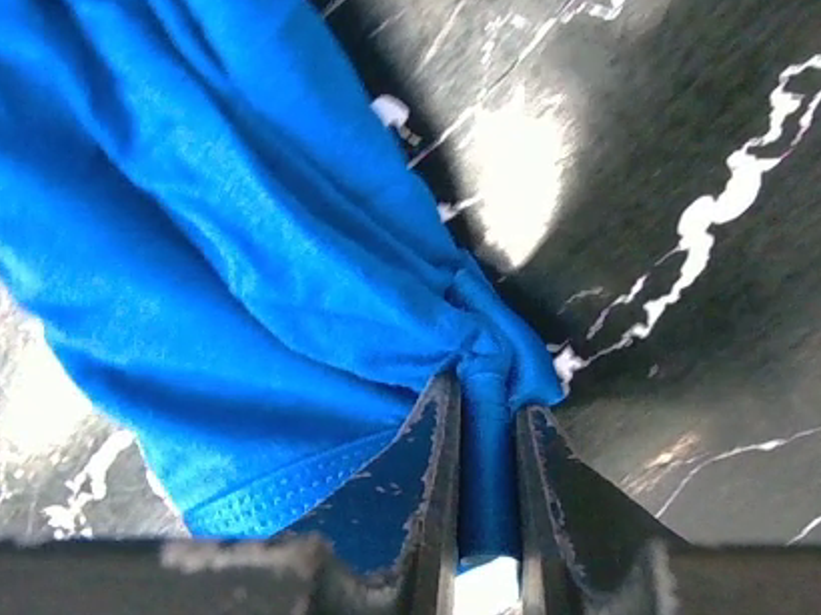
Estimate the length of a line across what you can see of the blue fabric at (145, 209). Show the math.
Real size ≈ 7.3 cm
Endpoints: (12, 291), (357, 81)
Size in pixels = √((357 - 12)² + (291 - 81)²) = 404 px
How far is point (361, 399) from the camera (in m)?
0.143
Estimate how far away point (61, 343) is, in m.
0.145
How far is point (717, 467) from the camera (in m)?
0.150
